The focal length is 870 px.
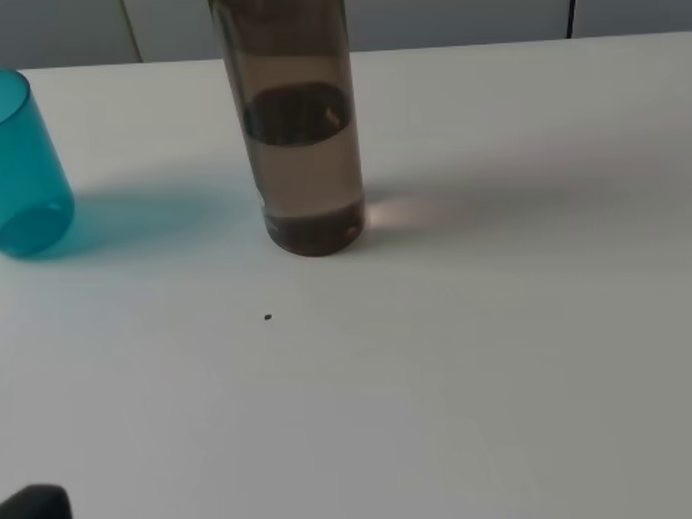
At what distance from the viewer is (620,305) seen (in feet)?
1.391

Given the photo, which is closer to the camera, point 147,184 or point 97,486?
point 97,486

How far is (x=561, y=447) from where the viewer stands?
1.210 ft

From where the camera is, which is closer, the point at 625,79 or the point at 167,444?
the point at 167,444

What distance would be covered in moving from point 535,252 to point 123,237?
0.226m

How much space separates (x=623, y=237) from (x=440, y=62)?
0.641 ft

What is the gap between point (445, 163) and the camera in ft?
1.691

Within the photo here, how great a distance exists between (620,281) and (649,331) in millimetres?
35

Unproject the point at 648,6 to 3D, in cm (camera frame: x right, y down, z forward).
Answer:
(23.3, -19.5, 67.9)

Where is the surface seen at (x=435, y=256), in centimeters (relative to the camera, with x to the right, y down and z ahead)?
(4.7, -0.2, 46.0)

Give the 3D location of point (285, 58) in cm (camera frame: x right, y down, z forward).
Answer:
(-2.5, -8.4, 37.2)

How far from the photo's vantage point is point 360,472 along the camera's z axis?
370mm

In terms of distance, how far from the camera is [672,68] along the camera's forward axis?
22.13 inches

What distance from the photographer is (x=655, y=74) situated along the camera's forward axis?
0.559m

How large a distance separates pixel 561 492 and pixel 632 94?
29.1cm

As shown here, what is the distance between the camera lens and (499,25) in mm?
702

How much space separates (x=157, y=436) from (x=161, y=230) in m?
0.139

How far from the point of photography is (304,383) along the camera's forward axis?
0.408 m

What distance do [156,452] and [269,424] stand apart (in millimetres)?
50

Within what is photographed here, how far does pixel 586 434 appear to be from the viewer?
37.2cm
